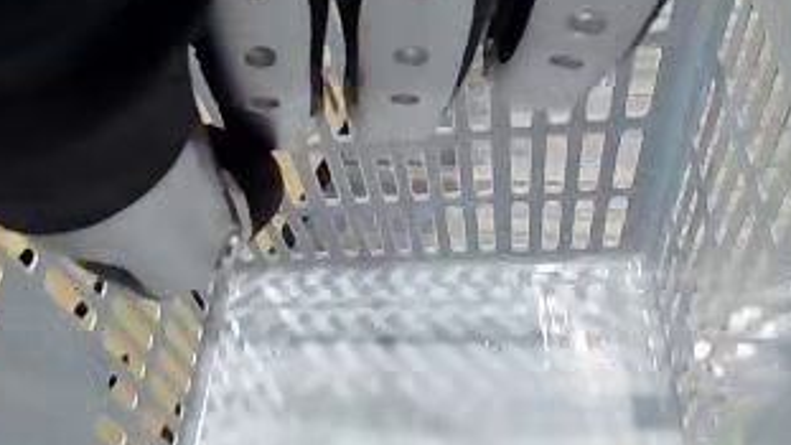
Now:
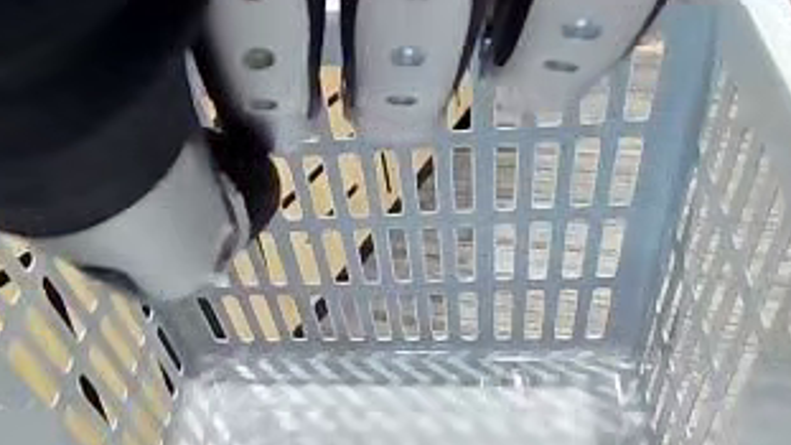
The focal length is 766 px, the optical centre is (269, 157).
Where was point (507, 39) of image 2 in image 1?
on the gripper
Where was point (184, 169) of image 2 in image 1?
on the gripper
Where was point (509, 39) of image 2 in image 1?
on the gripper
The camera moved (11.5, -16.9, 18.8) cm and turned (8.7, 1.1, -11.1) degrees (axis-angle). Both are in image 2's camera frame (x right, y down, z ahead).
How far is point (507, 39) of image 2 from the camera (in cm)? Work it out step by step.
Same point in image 1: it moves with the camera, so can't triangulate
Estimated depth ≈ 9.0 cm
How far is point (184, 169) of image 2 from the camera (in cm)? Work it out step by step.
Same point in image 1: it moves with the camera, so can't triangulate
Estimated depth ≈ 8.7 cm
